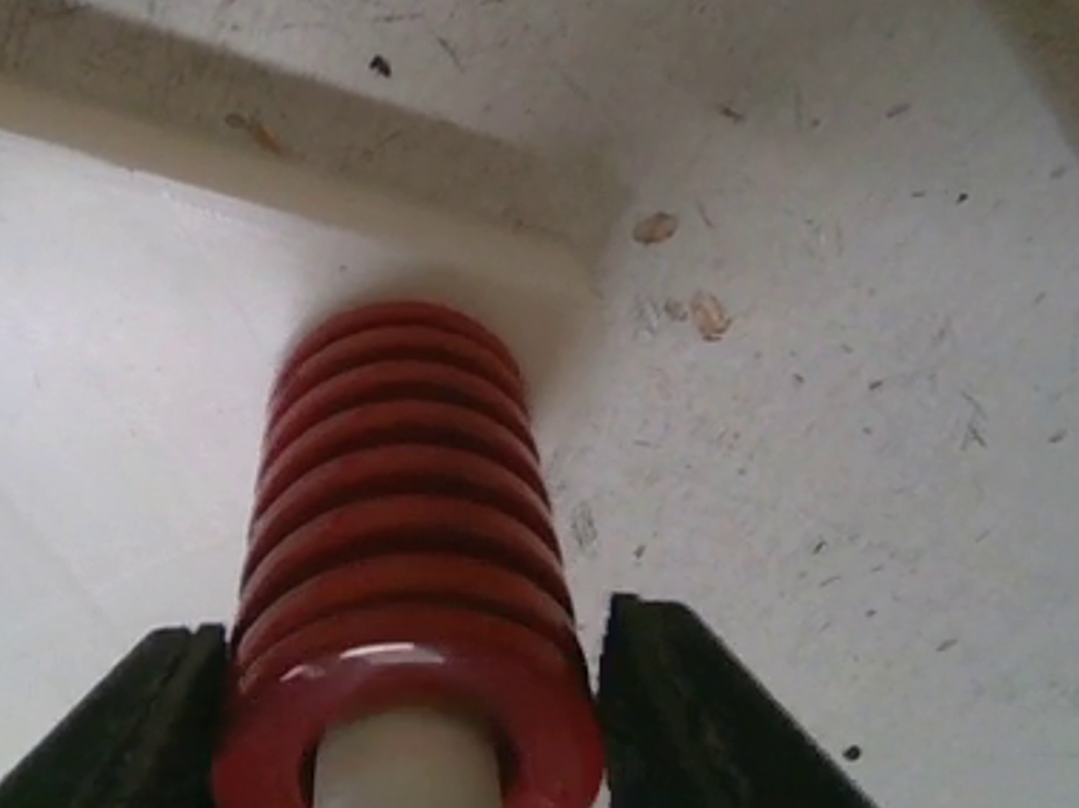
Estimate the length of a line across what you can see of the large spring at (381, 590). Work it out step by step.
Physical size: about 2.6 cm
Edge pixels: (238, 605), (562, 573)
Apparent size = sqrt((562 - 238)^2 + (605 - 573)^2) = 326 px
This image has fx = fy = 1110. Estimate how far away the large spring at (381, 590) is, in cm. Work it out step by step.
Depth = focal length * physical size / apparent size = 1110 * 2.6 / 326 = 8.9 cm
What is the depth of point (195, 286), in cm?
12.0
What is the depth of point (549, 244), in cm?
13.5
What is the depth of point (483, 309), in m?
0.125
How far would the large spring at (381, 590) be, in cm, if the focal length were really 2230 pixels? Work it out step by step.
Depth = focal length * physical size / apparent size = 2230 * 2.6 / 326 = 17.8 cm
